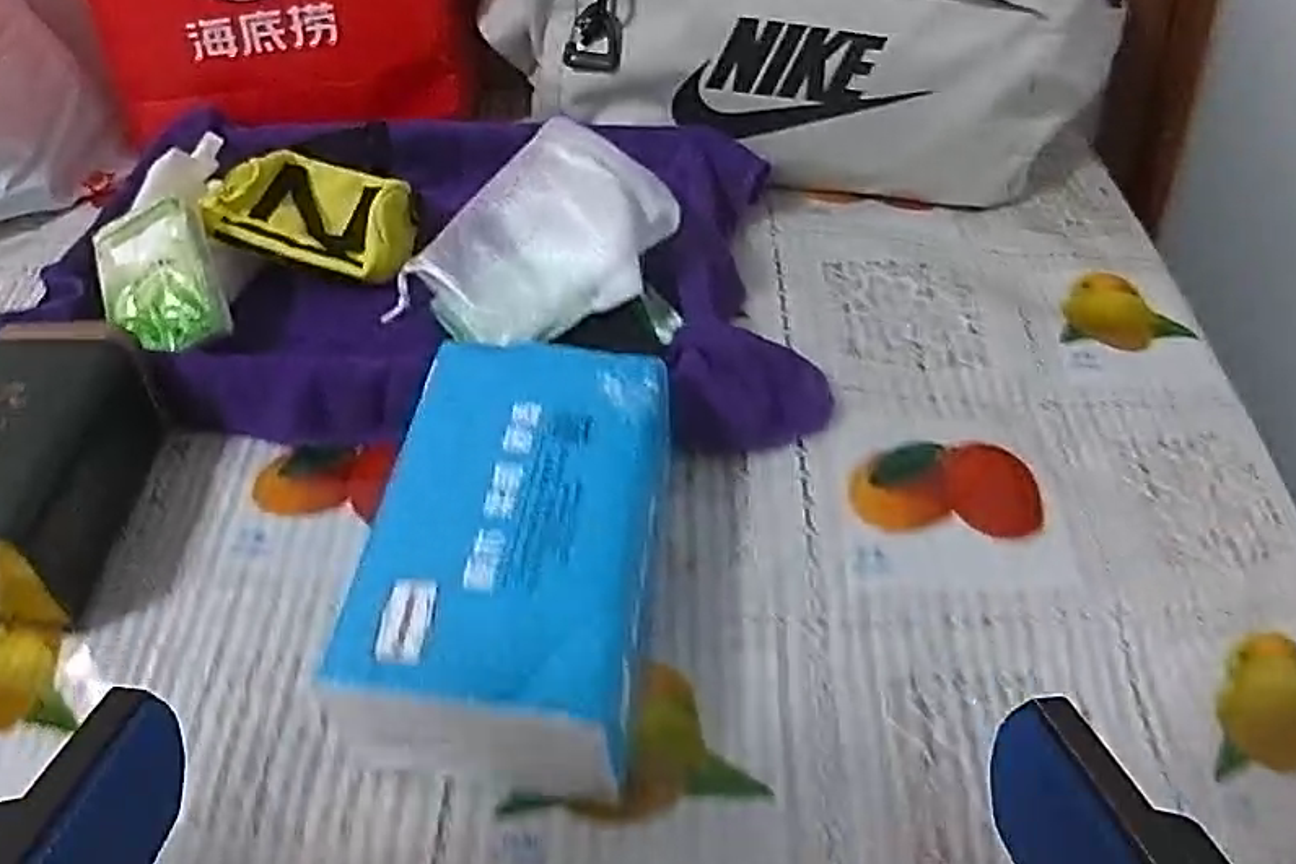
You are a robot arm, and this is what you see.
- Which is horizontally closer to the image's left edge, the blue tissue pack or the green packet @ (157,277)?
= the green packet
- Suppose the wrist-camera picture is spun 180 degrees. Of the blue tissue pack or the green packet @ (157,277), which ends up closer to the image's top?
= the blue tissue pack
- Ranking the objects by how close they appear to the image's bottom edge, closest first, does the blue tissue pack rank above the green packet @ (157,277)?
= yes
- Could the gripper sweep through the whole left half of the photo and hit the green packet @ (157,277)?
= yes
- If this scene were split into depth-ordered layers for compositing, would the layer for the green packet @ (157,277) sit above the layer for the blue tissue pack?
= no
